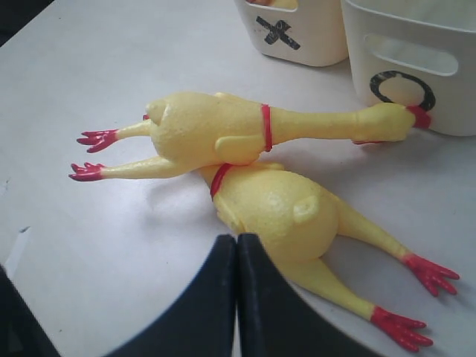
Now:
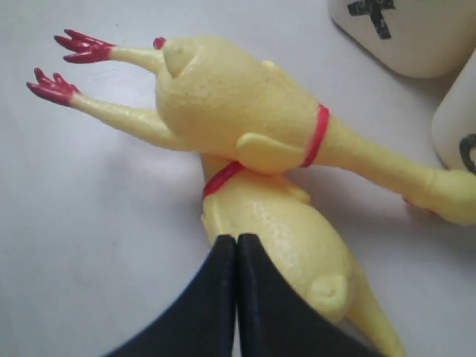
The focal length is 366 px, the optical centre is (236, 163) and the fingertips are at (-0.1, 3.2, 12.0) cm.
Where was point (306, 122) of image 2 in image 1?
[254, 116]
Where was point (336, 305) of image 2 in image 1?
[313, 212]
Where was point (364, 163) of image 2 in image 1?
[305, 127]
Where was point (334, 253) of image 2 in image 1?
[304, 186]
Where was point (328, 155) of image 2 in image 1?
[279, 132]
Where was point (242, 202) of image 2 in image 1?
[236, 186]
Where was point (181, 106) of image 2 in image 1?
[169, 139]
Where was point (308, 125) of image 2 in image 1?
[256, 118]
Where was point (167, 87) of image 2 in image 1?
[156, 132]
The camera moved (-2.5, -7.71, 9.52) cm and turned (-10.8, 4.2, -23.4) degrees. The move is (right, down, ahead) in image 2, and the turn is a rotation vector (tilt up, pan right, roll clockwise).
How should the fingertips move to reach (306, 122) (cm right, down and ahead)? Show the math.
In image 1: (254, 116)
Lens distortion: small
Without the rotation = (254, 116) rotated by (10.8, -4.2, 23.4) degrees = (260, 52)
Disparity in y = 52 - 122 = -70 px
Pixels from centre = 52 - 163 = -111 px
Depth = (focal length × move down - pixels from centre × move ahead) / disparity = (366 × (-7.71) - (-111) × 9.52) / (-70) = (-2821.86 - (-1056.72)) / (-70) = -1765.14 / (-70) = 25.2 cm
Right of the camera = (x - centre x) × depth / focal length = (306 - 236) × 25.2 / 366 = 4.8 cm
Down from the camera = (y - centre y) × depth / focal length = (122 - 163) × 25.2 / 366 = -2.8 cm
From the fingertips = (right, down, depth) - fingertips = (4.8, -2.8, 25.2) - (-0.1, 3.2, 12.0) = (4.9, -6.0, 13.2) cm
Would the fingertips close on that exact spot? no
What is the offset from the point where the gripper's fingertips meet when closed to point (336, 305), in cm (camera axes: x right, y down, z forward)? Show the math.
In image 1: (313, 212)
Lens distortion: small
Without the rotation = (313, 212) rotated by (10.8, -4.2, 23.4) degrees = (274, 165)
Disparity in y = 165 - 305 = -140 px
Pixels from centre = 165 - 163 = 2 px
Depth = (focal length × move down - pixels from centre × move ahead) / disparity = (366 × (-7.71) - 2 × 9.52) / (-140) = (-2821.86 - 19.04) / (-140) = -2840.9 / (-140) = 20.3 cm
Right of the camera = (x - centre x) × depth / focal length = (336 - 236) × 20.3 / 366 = 5.5 cm
Down from the camera = (y - centre y) × depth / focal length = (305 - 163) × 20.3 / 366 = 7.9 cm
From the fingertips = (right, down, depth) - fingertips = (5.5, 7.9, 20.3) - (-0.1, 3.2, 12.0) = (5.6, 4.7, 8.3) cm
Would the fingertips close on that exact spot? no
